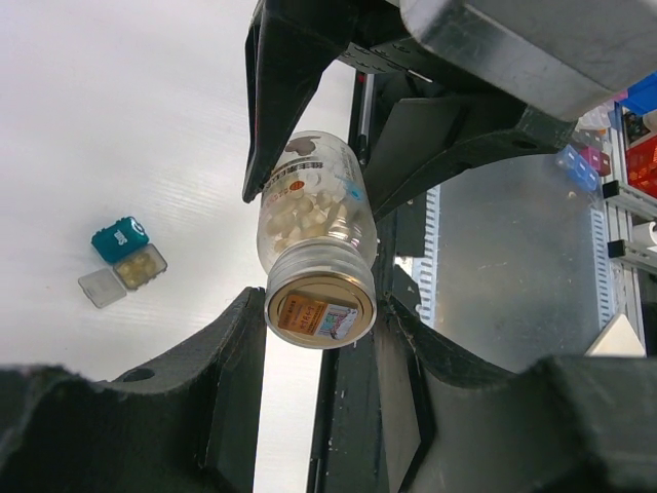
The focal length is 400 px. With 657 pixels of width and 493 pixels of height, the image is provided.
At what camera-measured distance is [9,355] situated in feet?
1.012

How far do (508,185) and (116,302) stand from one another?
550mm

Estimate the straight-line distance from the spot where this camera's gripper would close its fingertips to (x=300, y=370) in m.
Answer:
0.281

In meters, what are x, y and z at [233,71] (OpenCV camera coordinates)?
(-0.107, -0.198, 0.449)

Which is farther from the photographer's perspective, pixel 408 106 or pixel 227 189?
pixel 227 189

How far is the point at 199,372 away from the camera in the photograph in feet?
0.236

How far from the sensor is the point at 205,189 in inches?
15.98

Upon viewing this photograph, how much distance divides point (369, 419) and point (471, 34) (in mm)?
70

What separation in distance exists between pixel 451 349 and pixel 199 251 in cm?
34.1

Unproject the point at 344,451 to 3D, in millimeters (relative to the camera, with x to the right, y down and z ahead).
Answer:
(15, 208, 411)

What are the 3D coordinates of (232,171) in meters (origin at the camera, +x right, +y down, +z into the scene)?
(-0.102, -0.082, 0.423)

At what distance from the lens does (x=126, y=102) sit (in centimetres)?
38.9

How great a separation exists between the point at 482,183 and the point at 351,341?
506 millimetres

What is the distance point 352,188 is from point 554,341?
548 millimetres

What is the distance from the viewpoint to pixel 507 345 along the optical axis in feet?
1.781

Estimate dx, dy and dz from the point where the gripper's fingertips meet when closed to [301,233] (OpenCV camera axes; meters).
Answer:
(-0.007, -0.024, 0.004)

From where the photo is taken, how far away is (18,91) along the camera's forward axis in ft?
1.148

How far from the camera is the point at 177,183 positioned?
39.5 centimetres

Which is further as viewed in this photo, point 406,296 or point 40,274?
point 406,296

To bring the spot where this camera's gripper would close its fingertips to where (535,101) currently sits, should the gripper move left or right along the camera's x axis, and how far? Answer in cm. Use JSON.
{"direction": "right", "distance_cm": 4.0}

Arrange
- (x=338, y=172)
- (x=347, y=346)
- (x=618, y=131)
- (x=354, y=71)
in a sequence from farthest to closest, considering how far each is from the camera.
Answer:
(x=618, y=131) → (x=354, y=71) → (x=347, y=346) → (x=338, y=172)

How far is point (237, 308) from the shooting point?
0.125m

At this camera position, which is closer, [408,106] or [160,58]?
[408,106]

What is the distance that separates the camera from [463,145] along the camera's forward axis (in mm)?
147

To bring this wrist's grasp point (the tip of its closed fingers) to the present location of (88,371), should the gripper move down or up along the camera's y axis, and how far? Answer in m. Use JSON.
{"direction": "down", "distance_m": 0.083}

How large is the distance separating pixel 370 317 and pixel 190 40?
17.17 inches

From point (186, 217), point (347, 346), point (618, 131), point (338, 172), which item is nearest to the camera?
point (338, 172)
